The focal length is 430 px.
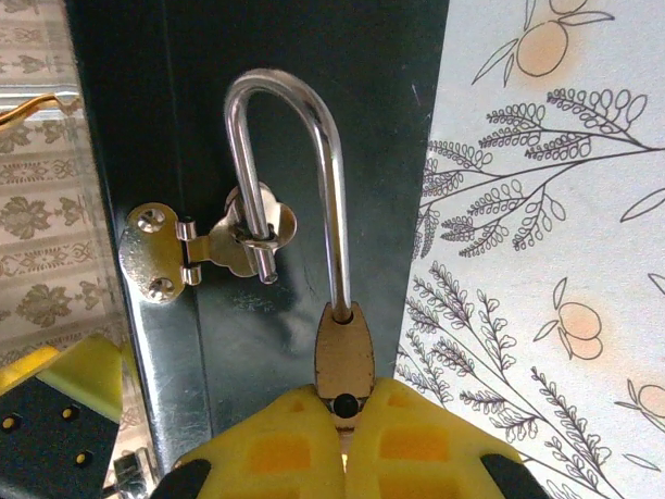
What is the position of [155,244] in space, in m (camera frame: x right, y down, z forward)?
(-0.037, -0.001, 0.090)

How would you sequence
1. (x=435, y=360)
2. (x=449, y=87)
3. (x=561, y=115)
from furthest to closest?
(x=435, y=360) → (x=449, y=87) → (x=561, y=115)

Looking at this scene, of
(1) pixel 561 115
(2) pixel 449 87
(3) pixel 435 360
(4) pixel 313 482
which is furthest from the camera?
(3) pixel 435 360

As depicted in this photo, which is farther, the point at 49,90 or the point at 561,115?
the point at 49,90

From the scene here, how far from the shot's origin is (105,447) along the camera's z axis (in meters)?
0.163

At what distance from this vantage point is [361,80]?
0.321ft

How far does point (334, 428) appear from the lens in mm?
72

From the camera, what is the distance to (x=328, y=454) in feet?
0.210

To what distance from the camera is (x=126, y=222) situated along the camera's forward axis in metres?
0.084

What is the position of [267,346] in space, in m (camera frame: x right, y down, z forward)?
(-0.019, 0.028, 0.122)

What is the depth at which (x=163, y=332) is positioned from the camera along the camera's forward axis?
0.102 metres

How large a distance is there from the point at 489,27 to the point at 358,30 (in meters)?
0.032

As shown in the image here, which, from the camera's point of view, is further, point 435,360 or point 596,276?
point 435,360

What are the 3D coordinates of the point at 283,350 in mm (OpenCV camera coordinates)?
(-15, 30, 126)

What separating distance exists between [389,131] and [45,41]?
0.672 metres

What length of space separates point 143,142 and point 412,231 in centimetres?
8.5

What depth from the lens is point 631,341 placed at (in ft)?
0.283

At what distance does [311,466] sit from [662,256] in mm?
74

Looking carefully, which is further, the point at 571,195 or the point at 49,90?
the point at 49,90

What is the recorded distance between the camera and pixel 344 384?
0.289ft

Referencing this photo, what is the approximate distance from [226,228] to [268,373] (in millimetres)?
54

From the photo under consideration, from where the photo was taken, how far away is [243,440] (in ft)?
0.227

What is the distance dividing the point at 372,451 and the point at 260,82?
0.060m
